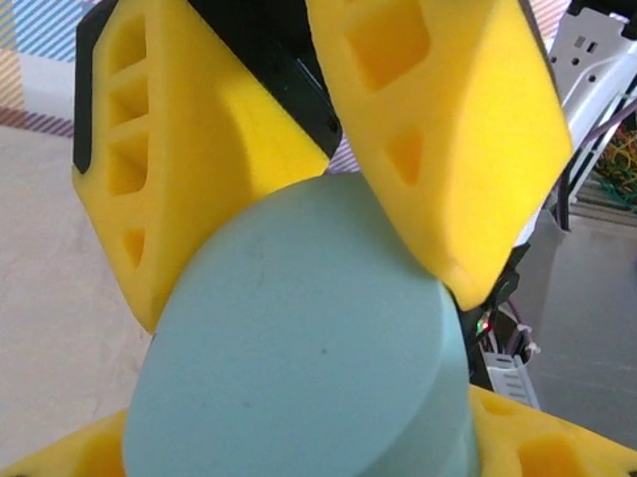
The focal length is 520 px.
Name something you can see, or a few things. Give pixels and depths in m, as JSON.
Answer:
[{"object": "case", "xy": [302, 366], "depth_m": 0.060}]

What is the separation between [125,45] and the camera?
95 mm

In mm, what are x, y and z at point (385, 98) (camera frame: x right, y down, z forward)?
(8, -17, 63)

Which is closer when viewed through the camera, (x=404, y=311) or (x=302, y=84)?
(x=404, y=311)

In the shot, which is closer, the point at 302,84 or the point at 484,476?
the point at 484,476

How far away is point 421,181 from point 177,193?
41mm

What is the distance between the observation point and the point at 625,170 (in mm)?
932

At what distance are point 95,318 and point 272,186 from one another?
0.434 m

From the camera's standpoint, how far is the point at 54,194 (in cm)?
60.2

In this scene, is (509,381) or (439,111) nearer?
(439,111)

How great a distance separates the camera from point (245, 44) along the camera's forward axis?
11.0cm

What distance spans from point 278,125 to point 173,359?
6.2 centimetres

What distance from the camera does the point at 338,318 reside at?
0.064m

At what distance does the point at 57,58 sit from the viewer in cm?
70.5

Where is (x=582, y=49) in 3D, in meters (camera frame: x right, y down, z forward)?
(0.200, -0.143, 0.383)

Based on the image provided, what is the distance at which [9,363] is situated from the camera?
42.8cm

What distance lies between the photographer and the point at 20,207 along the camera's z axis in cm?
57.3

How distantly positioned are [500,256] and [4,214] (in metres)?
0.611
